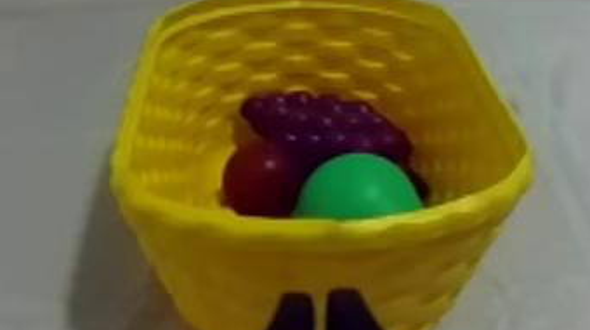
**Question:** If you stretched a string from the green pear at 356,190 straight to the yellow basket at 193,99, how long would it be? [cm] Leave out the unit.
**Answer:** 14.3

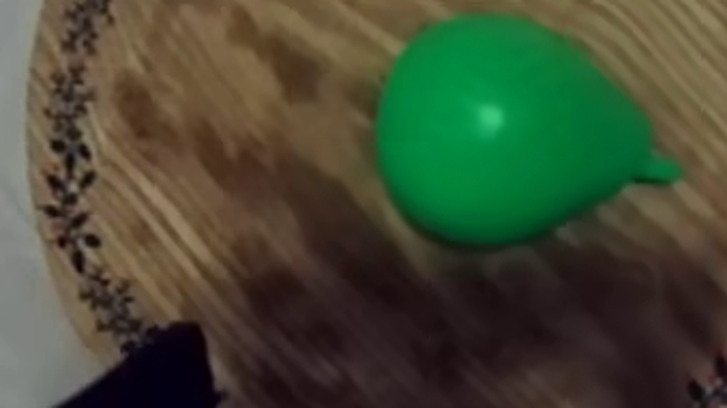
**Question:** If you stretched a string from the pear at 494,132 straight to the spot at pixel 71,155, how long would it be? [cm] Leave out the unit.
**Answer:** 18.7

